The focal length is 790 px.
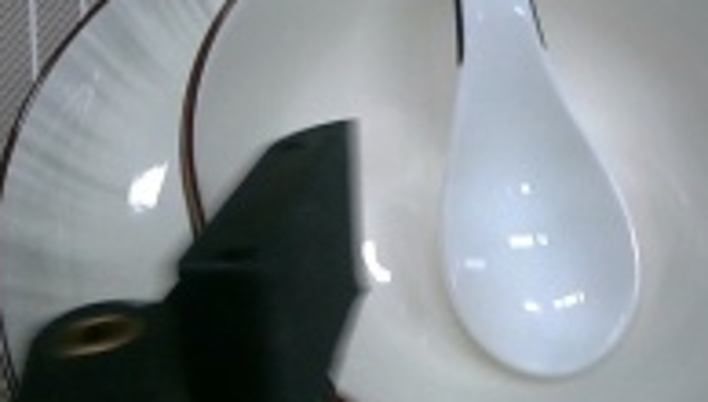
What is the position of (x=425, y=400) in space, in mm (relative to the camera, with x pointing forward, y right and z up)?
(167, 15, -41)

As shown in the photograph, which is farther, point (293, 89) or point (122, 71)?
point (122, 71)

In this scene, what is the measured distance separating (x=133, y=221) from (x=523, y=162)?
0.088 metres

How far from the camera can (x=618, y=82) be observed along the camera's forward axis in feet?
0.542

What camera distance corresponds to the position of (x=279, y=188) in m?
0.086

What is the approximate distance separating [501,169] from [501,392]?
47 mm

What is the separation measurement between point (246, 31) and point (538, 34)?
0.058 meters

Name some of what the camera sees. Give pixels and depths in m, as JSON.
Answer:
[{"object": "plate", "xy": [93, 173], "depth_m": 0.186}, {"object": "spoon", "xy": [512, 173], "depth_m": 0.162}, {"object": "bowl", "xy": [676, 104], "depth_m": 0.160}]

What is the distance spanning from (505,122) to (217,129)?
0.058 m

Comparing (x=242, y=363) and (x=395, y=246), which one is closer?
(x=242, y=363)

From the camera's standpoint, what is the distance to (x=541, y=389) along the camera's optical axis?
165mm

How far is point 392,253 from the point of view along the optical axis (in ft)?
0.599

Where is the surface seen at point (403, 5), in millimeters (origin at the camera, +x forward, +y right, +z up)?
(162, 11, 40)

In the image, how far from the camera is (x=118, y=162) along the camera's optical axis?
191mm

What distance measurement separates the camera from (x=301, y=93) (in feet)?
0.532

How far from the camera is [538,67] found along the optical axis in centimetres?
15.7

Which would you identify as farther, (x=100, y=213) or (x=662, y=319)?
(x=100, y=213)

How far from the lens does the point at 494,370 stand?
169 millimetres
